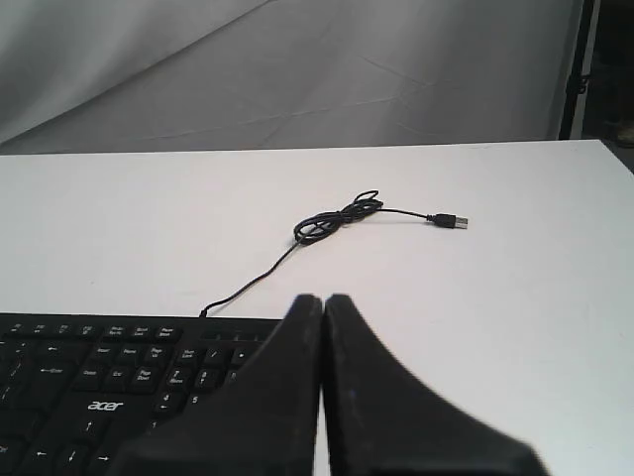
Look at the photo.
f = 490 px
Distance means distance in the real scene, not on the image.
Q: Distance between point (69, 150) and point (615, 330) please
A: Approximately 131.3 cm.
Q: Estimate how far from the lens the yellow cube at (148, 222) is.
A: I don't see any yellow cube in this image.
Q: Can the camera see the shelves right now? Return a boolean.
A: false
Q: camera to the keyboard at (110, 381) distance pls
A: Approximately 32.7 cm.
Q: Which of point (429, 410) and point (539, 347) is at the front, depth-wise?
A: Point (429, 410) sits closer.
